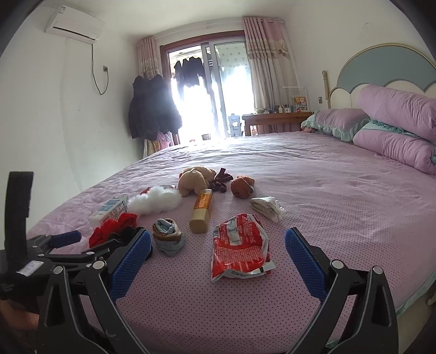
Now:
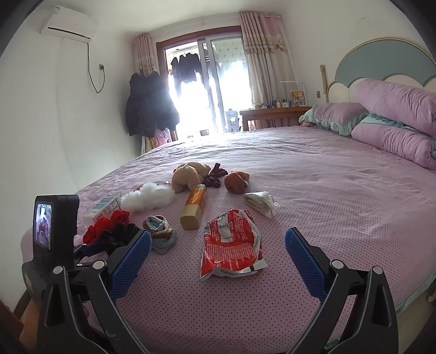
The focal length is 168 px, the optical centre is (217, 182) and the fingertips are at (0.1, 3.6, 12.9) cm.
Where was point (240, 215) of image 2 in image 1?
[248, 219]
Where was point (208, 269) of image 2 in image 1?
[219, 271]
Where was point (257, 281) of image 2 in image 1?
[265, 282]
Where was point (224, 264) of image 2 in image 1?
[234, 266]
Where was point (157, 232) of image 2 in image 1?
[167, 235]
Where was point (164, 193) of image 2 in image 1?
[172, 197]
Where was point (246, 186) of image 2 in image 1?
[252, 191]
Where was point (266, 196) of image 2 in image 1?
[272, 201]
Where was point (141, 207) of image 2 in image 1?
[147, 211]
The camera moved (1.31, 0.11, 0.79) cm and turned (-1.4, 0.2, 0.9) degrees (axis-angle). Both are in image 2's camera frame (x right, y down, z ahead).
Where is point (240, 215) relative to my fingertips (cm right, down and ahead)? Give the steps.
In image 1: (248, 219)
Lens distortion: small
With the camera's turn undone = (248, 219) rotated by (1.4, -0.2, -0.9) degrees = (248, 214)
Shift in x = 248 - 240 = 8 px, too small to triangulate
Estimated depth ≈ 22.3 cm
Right of the camera = (x - centre x) × depth / focal length = (240 - 217) × 22.3 / 168 = 3.1 cm
Down from the camera = (y - centre y) × depth / focal length = (215 - 182) × 22.3 / 168 = 4.4 cm
From the fingertips = (right, down, depth) - fingertips = (3.1, 4.4, 22.3) - (0.1, 3.6, 12.9) = (3.0, 0.8, 9.4) cm
Would the fingertips close on that exact spot? no
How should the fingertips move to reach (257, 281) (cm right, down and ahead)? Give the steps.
In image 1: (265, 282)
Lens distortion: too large to triangulate
Estimated depth ≈ 16.2 cm
Right of the camera ≈ 4.5 cm
Down from the camera ≈ 11.2 cm
From the fingertips = (right, down, depth) - fingertips = (4.5, 11.2, 16.2) - (0.1, 3.6, 12.9) = (4.4, 7.6, 3.3) cm
Would the fingertips close on that exact spot? no
